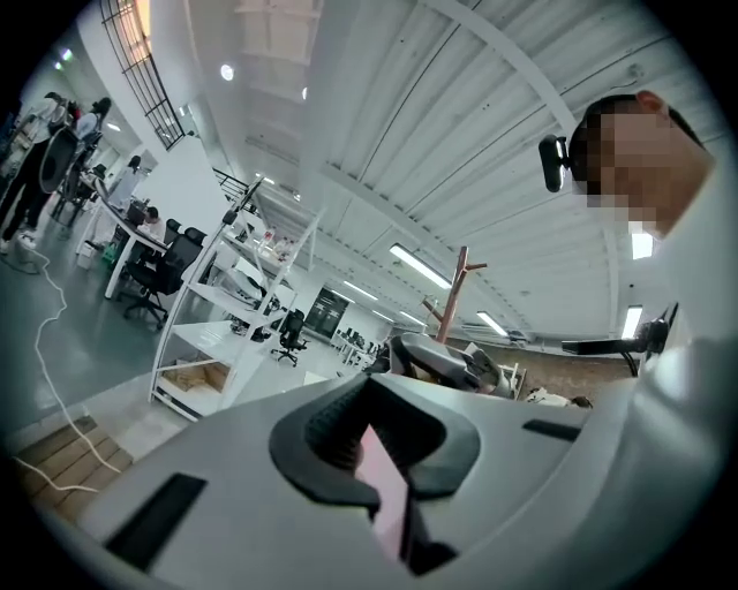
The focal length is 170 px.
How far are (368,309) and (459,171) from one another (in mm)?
4418

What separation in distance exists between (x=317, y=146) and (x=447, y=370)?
2.096m

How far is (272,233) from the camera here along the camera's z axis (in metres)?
1.162

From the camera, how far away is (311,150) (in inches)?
57.18

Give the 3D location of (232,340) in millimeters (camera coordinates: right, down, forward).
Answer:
(-1242, 460, 1323)

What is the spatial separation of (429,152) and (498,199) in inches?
31.49

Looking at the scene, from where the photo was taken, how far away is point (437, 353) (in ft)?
0.535

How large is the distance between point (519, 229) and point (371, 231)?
213.6 cm

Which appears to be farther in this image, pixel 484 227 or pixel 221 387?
pixel 484 227

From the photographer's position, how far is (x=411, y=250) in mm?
2858

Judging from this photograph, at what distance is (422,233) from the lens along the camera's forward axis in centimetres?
221.6

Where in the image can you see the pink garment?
(386, 490)

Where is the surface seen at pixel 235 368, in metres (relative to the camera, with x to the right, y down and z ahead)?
(-0.856, 0.506, 0.912)

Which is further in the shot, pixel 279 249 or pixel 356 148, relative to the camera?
pixel 356 148

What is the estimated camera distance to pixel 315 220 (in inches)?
47.47

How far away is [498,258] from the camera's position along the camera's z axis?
2.036m

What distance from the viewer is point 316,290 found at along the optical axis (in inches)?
192.60

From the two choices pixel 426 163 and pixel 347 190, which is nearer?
pixel 426 163
